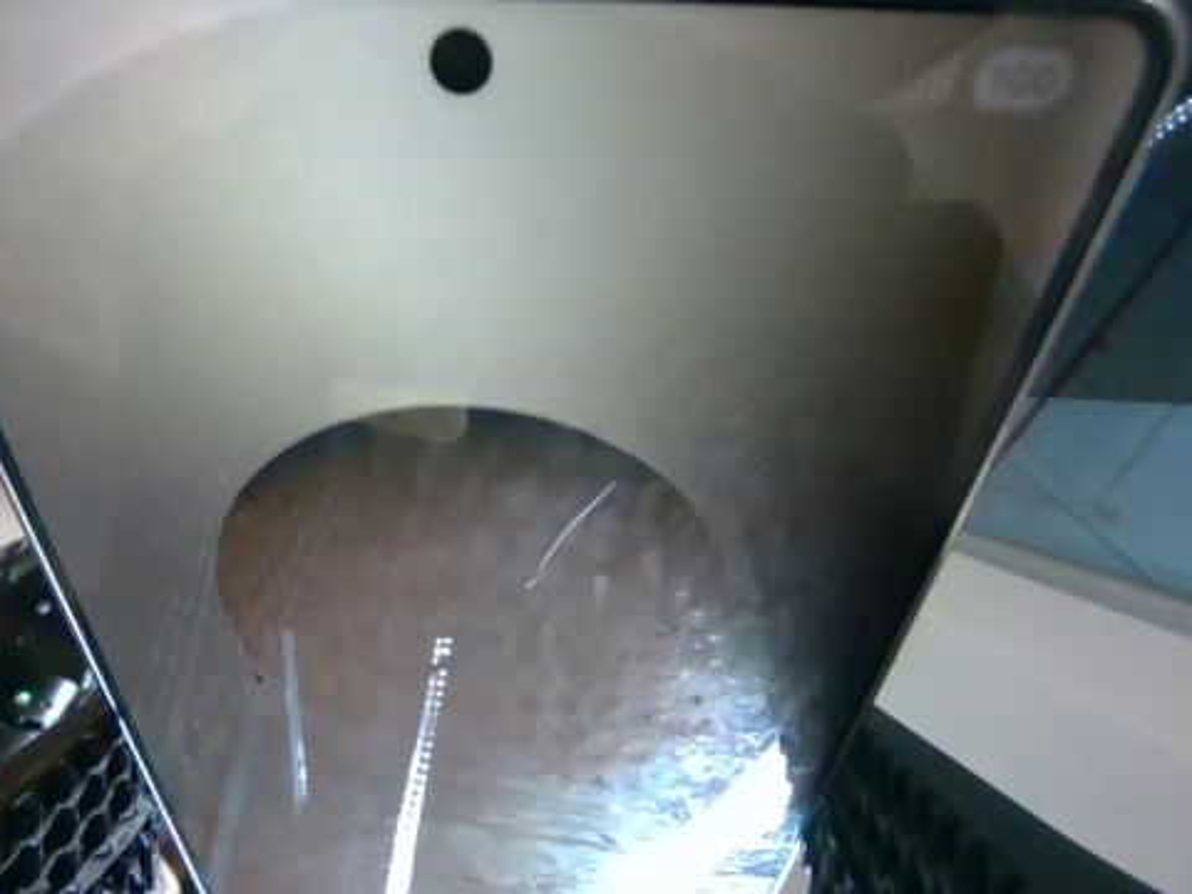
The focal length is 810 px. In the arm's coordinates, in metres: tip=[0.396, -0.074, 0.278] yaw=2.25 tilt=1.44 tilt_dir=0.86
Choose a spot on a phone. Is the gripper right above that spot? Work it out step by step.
Phone: at (492, 319)
Spot straight below the gripper: (494, 734)
Error right in the image ≈ 0.040 m
Error up in the image ≈ 0.021 m
Image right, in the arm's axes = (cos(yaw), sin(yaw)) = (cos(2.25), sin(2.25)) = (-0.628, 0.778)
Image up, in the arm's axes = (-sin(yaw), cos(yaw)) = (-0.778, -0.628)
Move = error right × image right + error up × image up = 0.040 × (-0.628, 0.778) + 0.021 × (-0.778, -0.628) = (-0.041, 0.018) m
New position = tip + move = (0.396, -0.074) + (-0.041, 0.018) = (0.355, -0.056) m
Length of the move = √((-0.041)² + 0.018²) = 0.045 m
Lined up (within 0.02 m)? 0.045 ≥ 0.02, so no
